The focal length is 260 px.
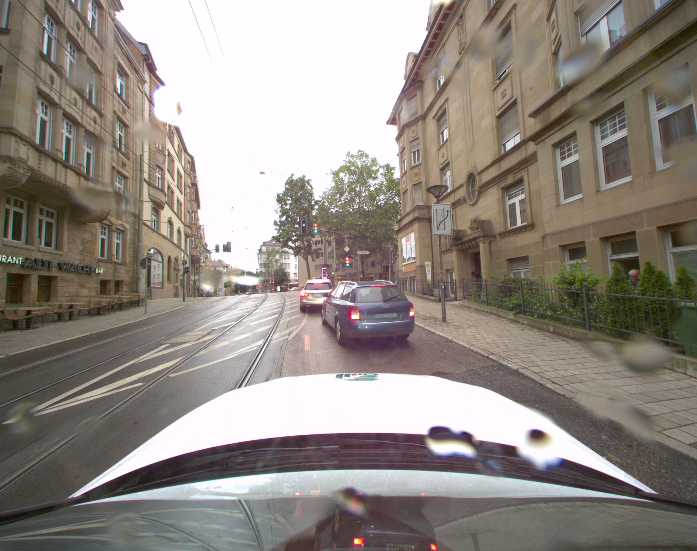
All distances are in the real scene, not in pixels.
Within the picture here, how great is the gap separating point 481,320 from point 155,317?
14.4 meters

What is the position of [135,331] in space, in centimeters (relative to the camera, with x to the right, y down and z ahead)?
(-746, 193, 894)

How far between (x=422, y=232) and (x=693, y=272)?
1317 centimetres

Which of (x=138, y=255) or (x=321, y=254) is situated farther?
(x=321, y=254)

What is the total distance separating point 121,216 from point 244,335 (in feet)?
52.1

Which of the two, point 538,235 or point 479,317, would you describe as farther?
point 538,235

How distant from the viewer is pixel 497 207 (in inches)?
472

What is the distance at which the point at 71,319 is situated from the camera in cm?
1124

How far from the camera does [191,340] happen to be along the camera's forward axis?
6.91 m

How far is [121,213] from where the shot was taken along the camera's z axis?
54.1 feet

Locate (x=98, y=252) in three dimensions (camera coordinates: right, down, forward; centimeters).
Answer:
(-1432, -119, 1464)

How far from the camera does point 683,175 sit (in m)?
5.37

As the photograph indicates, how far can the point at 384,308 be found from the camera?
5.55 m

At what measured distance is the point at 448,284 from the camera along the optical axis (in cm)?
1637

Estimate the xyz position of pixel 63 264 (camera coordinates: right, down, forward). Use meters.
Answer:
(-13.17, -0.41, 11.86)

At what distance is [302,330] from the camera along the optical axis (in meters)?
7.73

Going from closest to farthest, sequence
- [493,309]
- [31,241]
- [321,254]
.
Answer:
[493,309]
[31,241]
[321,254]

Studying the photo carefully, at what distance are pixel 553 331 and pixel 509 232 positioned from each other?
6.13 meters

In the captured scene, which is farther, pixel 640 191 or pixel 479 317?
pixel 479 317

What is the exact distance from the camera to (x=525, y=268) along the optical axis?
10711mm

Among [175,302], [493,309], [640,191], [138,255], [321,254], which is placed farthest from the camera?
[321,254]

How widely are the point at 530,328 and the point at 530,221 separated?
5271mm

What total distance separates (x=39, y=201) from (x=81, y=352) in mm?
9324
